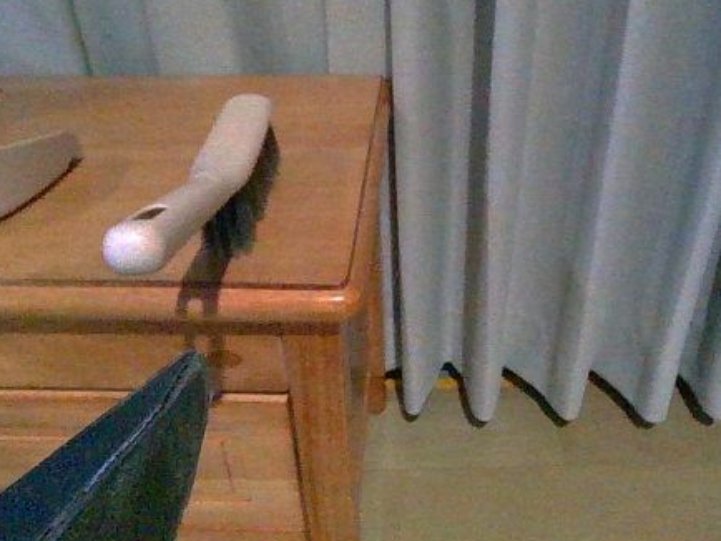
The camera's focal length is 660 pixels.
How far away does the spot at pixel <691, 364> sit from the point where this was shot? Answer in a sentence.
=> The range from the camera to the spot at pixel <691, 364> is 982 millimeters.
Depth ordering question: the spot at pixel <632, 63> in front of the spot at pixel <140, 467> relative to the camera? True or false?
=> False
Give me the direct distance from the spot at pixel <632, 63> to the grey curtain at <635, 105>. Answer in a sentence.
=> The distance separating the spot at pixel <632, 63> and the grey curtain at <635, 105> is roughly 53 millimeters.
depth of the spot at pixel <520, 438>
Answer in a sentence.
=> In camera coordinates, the spot at pixel <520, 438> has a depth of 986 millimeters.
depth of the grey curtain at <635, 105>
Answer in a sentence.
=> The distance between the lens and the grey curtain at <635, 105> is 691 millimeters.
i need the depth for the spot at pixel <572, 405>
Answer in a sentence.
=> In this image, the depth of the spot at pixel <572, 405> is roughly 983 millimeters.
